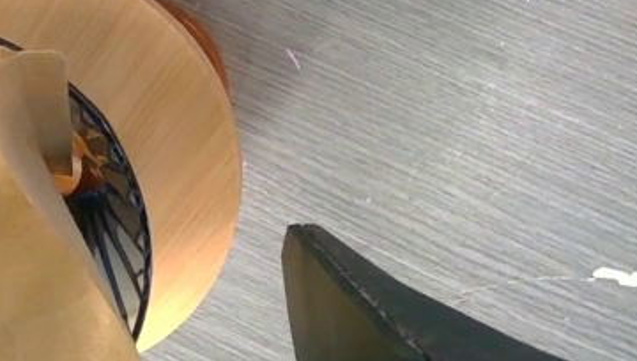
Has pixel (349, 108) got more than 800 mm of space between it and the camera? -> No.
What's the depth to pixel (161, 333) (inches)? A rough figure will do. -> Close to 8 in.
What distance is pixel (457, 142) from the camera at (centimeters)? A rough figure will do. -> Somewhere near 34 cm.
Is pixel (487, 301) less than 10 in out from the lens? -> No.
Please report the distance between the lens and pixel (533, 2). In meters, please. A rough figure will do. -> About 0.33 m from the camera.
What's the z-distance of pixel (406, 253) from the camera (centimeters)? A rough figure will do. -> 36 cm, roughly.
